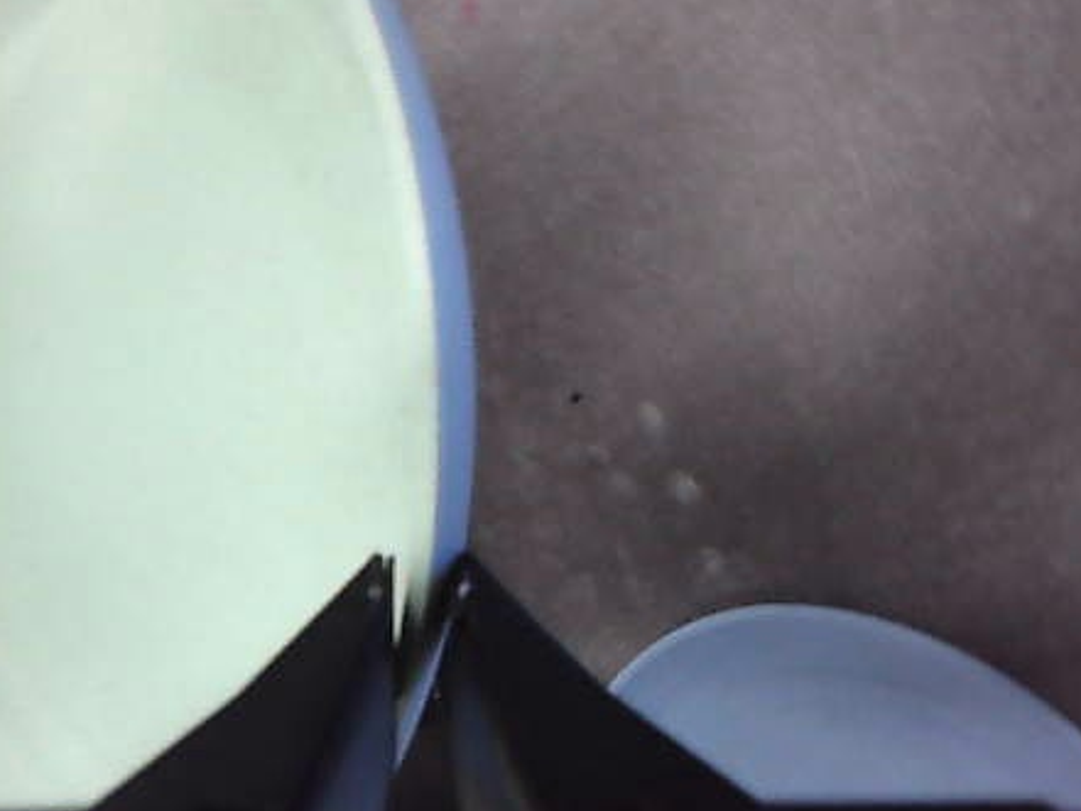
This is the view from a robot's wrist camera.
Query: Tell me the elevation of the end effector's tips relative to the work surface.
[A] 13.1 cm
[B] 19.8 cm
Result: [B] 19.8 cm
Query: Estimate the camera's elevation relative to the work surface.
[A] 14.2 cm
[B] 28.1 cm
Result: [B] 28.1 cm
